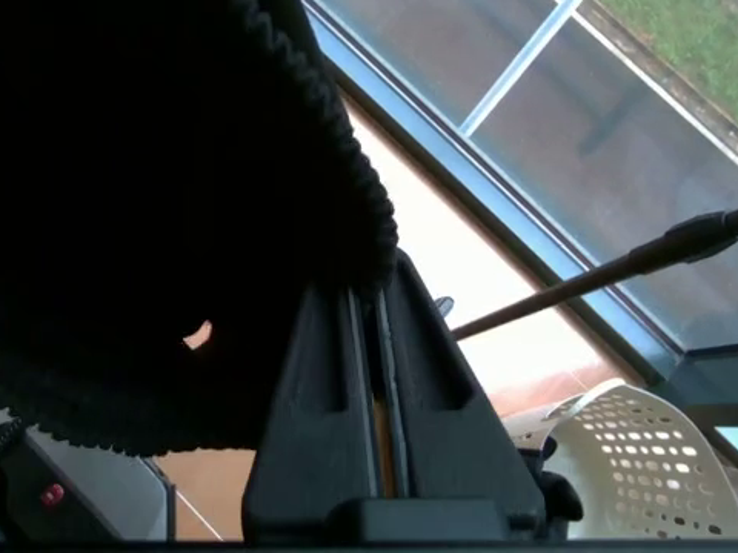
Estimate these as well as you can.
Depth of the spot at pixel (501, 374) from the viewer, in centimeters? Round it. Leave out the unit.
125
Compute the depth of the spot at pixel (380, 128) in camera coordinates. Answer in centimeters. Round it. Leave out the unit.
134
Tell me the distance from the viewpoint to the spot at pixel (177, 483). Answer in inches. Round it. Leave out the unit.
38
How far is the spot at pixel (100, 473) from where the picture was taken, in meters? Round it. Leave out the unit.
0.72
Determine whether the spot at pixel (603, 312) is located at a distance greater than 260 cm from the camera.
No.
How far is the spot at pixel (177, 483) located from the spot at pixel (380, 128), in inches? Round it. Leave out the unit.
39
